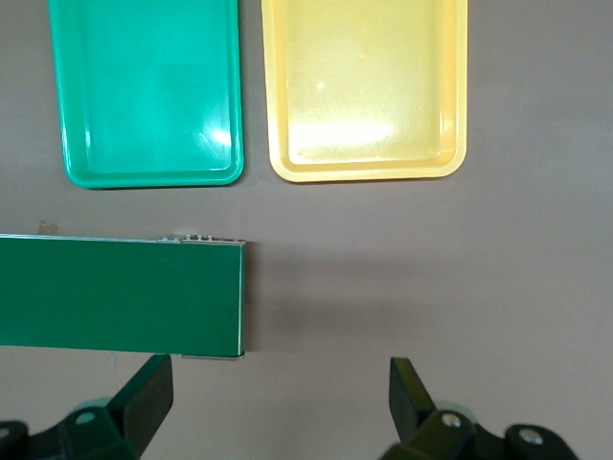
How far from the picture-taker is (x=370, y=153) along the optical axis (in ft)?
1.73

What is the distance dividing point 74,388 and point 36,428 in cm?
9.2

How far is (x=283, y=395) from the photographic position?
22.34 inches

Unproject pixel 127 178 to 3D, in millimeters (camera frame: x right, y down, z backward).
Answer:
(-256, -75, -521)

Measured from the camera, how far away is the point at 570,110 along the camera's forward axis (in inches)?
20.07

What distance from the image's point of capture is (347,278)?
54.4 centimetres

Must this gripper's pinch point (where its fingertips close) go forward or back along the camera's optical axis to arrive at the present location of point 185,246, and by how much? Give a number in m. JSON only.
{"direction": "forward", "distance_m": 0.312}

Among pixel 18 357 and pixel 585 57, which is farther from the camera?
pixel 18 357

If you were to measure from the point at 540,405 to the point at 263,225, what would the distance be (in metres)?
0.50

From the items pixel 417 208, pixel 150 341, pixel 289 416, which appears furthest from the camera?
pixel 289 416

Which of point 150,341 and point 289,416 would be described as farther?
point 289,416

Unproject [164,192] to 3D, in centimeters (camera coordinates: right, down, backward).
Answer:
(-21.0, -5.7, -53.7)

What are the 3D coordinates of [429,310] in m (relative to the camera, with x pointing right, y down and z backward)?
(0.178, 0.117, -0.547)

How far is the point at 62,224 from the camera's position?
54.7cm

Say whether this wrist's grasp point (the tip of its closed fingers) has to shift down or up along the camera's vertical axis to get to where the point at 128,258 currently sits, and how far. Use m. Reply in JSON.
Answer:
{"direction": "up", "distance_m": 0.025}

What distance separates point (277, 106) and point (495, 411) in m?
0.56

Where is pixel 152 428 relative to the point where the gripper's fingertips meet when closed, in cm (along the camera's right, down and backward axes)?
(-4.5, 1.1, 3.1)

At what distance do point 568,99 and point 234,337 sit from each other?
56.2cm

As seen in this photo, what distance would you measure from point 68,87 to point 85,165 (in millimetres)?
107

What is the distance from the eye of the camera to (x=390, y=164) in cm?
52.0

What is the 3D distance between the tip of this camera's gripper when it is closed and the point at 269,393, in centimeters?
44.9

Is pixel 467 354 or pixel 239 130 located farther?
pixel 467 354

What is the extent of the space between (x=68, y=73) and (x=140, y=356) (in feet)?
1.39

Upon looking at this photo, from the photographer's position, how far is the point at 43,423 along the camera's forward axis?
582 millimetres

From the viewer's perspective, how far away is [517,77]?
1.662 feet

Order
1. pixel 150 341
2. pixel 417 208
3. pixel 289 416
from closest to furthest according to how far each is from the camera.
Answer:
pixel 150 341, pixel 417 208, pixel 289 416

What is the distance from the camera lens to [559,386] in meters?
0.56
